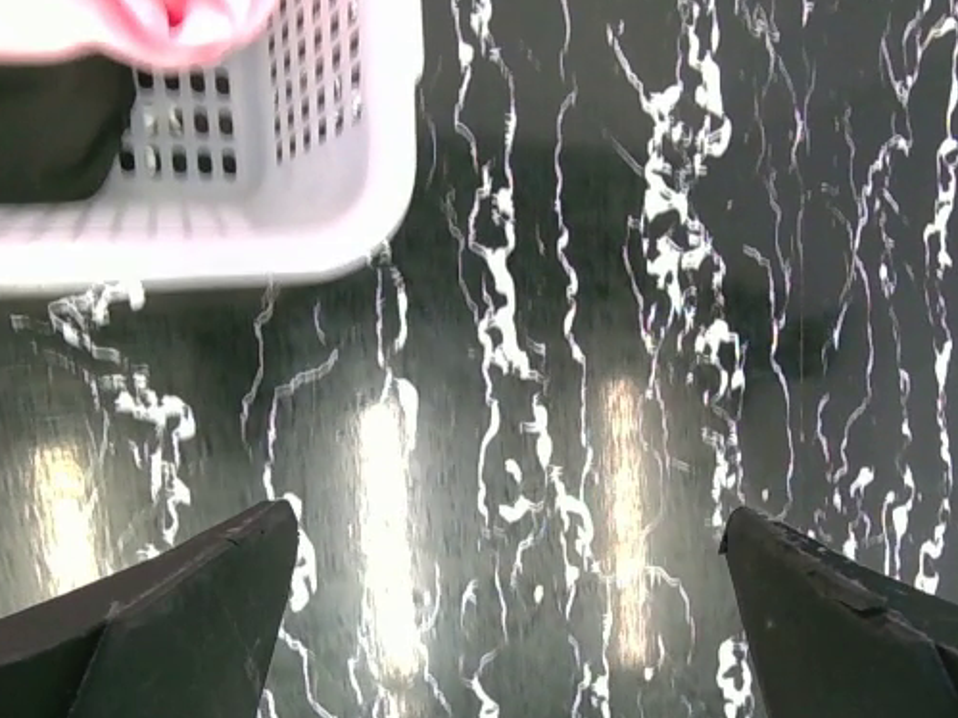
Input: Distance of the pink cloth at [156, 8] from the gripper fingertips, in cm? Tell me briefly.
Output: Approximately 20.8 cm.
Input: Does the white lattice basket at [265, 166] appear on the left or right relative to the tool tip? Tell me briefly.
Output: Looks like left.
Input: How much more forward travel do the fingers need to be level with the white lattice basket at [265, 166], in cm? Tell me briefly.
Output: 19.5 cm more.
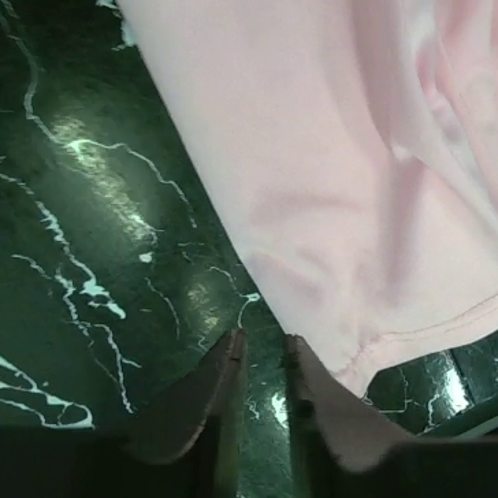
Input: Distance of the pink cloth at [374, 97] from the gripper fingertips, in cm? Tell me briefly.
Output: Approximately 13.0 cm.
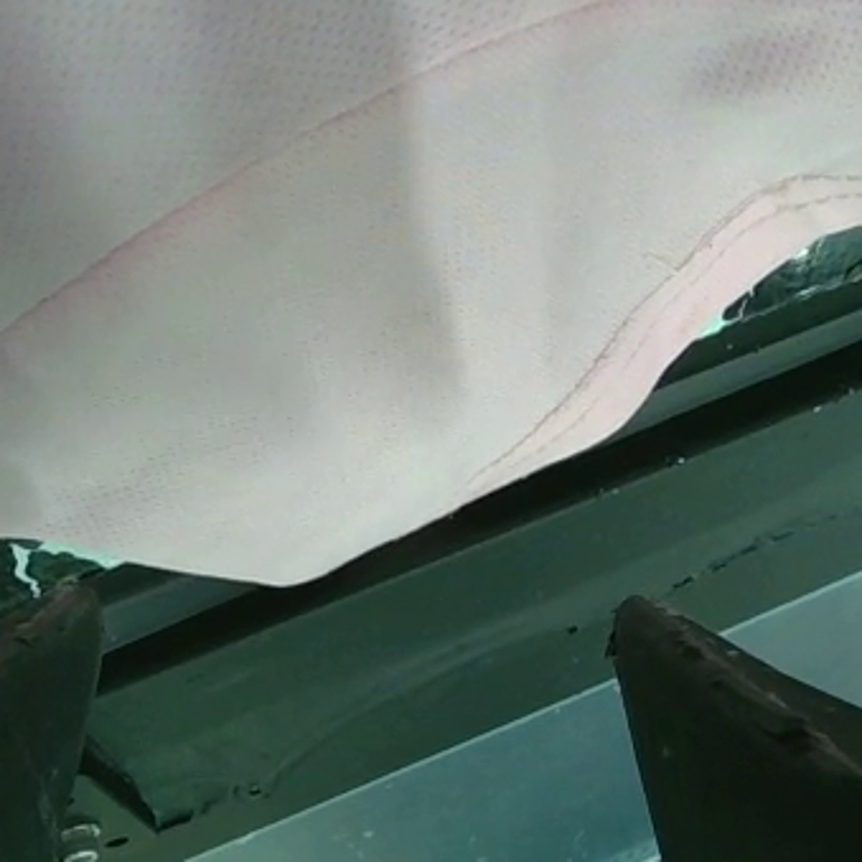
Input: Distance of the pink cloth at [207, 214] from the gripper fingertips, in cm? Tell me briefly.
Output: Approximately 6.1 cm.
